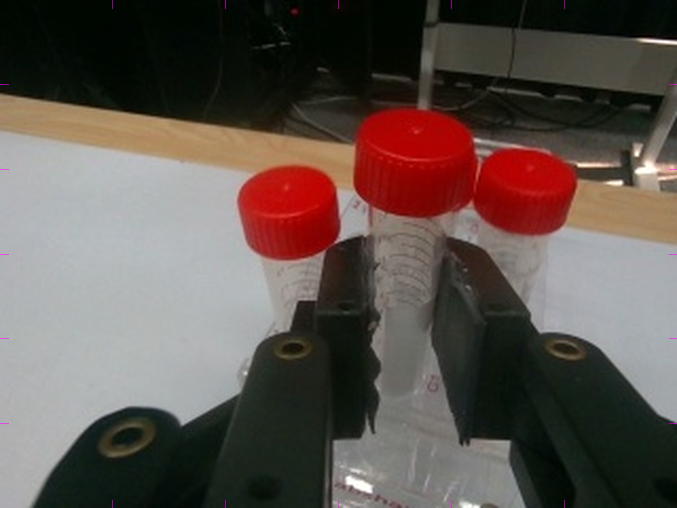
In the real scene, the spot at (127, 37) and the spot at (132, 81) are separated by 0.14 meters, point to point.
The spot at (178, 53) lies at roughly 1.40 meters from the camera.
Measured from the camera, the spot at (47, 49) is 1.33 meters away.
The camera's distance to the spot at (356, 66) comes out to 1.61 meters.
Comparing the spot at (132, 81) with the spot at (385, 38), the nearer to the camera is the spot at (132, 81).
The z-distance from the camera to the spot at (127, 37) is 1.37 meters.
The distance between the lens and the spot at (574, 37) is 1.32 meters.
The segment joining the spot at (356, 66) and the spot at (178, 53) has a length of 0.58 meters.
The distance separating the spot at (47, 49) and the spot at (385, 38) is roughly 1.26 meters.
